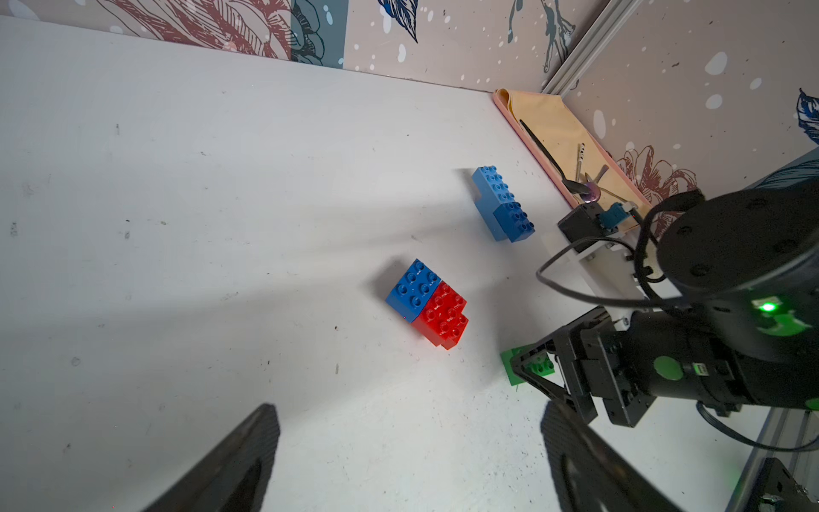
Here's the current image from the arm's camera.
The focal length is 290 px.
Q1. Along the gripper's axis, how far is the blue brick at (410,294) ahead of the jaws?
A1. 16.0 centimetres

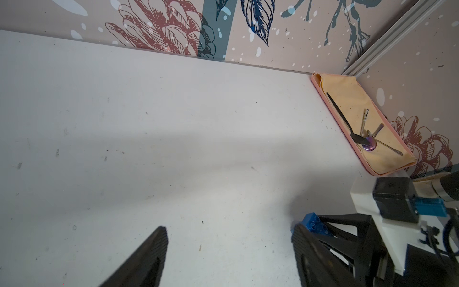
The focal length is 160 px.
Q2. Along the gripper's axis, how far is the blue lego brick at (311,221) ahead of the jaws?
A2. 11.1 centimetres

